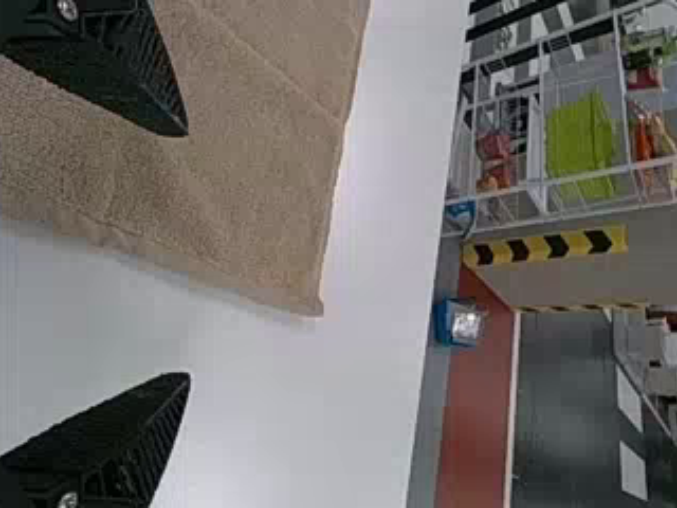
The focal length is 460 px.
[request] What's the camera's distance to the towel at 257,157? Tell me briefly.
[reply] Roughly 36.1 centimeters.
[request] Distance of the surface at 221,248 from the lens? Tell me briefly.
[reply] Close to 32.8 centimeters.
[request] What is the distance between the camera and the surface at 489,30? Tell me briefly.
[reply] Approximately 239.3 centimeters.
